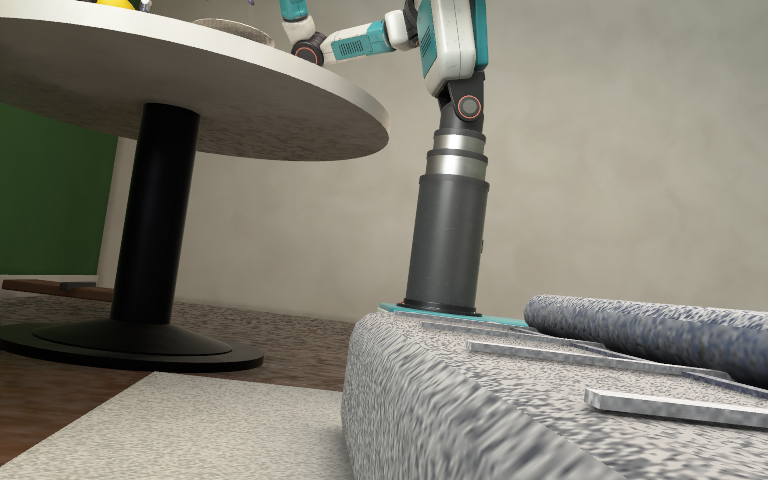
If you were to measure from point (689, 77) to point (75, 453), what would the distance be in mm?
4709

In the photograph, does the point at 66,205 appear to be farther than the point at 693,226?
No

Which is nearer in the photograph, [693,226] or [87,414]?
[87,414]

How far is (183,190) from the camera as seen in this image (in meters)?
1.78

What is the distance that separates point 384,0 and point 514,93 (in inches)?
42.04

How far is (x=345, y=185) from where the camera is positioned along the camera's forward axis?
4.19 m

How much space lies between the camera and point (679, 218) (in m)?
4.44

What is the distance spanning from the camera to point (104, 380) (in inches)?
51.41

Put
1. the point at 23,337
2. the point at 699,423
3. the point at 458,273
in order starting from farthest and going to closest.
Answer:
the point at 23,337 → the point at 458,273 → the point at 699,423

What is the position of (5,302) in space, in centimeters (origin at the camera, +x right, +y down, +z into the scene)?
(-153.1, 25.3, 260.6)

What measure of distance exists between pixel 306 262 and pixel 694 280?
265.2cm

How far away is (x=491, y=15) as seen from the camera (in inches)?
171.92

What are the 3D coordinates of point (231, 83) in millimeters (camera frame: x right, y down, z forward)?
(-349, -358, 1473)

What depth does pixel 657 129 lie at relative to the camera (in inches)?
175.57

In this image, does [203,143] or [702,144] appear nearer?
[203,143]

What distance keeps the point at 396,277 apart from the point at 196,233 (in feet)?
4.27

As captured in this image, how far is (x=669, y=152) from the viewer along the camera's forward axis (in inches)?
175.61

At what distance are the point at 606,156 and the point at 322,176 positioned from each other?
6.365ft

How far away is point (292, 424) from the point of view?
1069 mm

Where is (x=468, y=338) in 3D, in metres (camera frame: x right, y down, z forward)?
(0.086, 0.100, 0.654)

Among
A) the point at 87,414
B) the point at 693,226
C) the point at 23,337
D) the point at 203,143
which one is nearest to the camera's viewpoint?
the point at 87,414

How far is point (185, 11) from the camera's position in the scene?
162.66 inches

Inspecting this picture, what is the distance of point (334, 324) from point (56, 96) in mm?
2229
